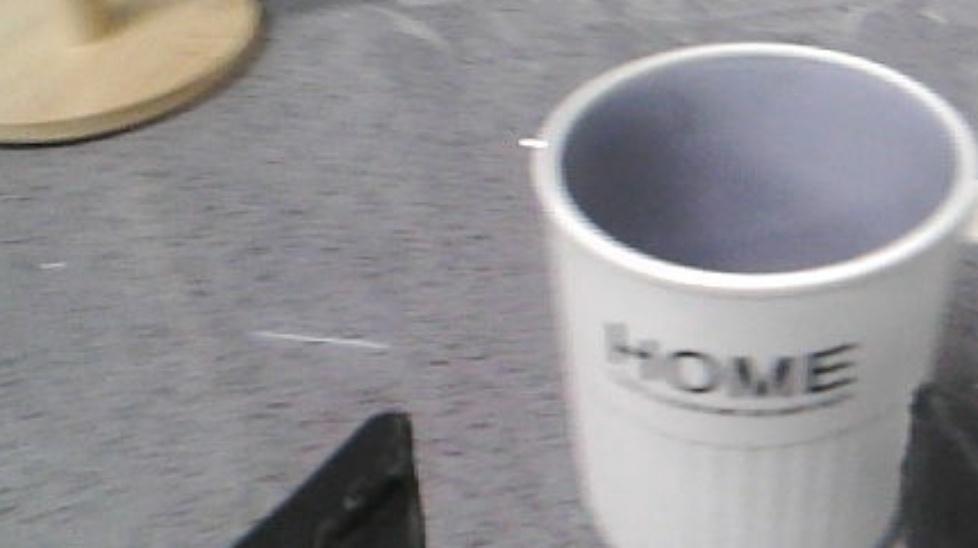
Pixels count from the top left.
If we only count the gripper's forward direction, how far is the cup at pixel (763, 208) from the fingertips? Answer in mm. 148 mm
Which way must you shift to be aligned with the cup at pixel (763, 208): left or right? Right
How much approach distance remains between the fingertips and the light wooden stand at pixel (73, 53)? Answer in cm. 31.9 cm
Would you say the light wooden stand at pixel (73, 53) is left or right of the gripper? Left
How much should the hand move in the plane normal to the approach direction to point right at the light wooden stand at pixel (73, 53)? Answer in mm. 221 mm to the left, then 36 mm down
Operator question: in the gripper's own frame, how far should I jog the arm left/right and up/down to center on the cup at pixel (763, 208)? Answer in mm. 25 mm to the right, then 29 mm down
